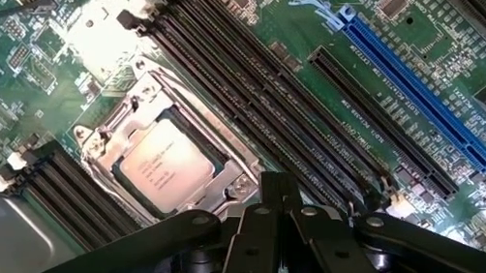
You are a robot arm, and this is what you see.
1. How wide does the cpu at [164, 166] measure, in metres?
0.039 m
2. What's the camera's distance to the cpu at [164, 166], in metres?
0.200 m
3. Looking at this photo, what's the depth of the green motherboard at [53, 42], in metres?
0.207 m
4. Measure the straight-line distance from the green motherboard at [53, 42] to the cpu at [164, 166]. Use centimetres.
9.1 cm
